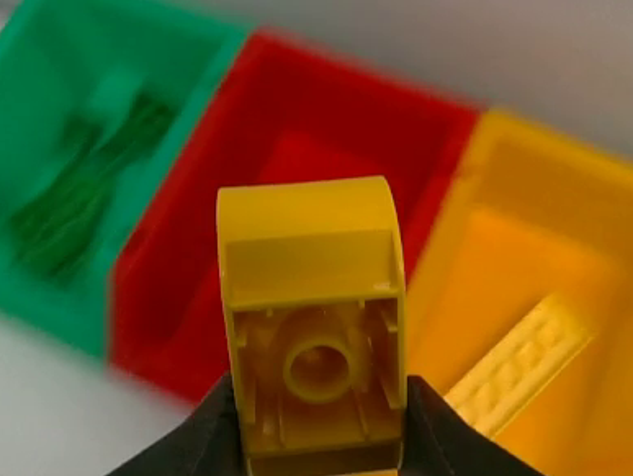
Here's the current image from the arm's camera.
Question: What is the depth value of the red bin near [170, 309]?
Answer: 33.4 cm

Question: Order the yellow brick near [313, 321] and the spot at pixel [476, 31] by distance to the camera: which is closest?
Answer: The yellow brick near [313, 321]

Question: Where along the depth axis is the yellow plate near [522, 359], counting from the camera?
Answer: 32.0 cm

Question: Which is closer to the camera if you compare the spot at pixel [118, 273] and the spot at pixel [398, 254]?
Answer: The spot at pixel [398, 254]

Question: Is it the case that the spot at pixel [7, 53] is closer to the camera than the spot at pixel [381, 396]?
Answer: Nope

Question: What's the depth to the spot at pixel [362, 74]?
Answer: 31.5 cm

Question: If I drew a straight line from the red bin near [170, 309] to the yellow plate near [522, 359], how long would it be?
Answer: 18.2 cm

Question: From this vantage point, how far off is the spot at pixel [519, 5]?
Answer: 34.2 cm

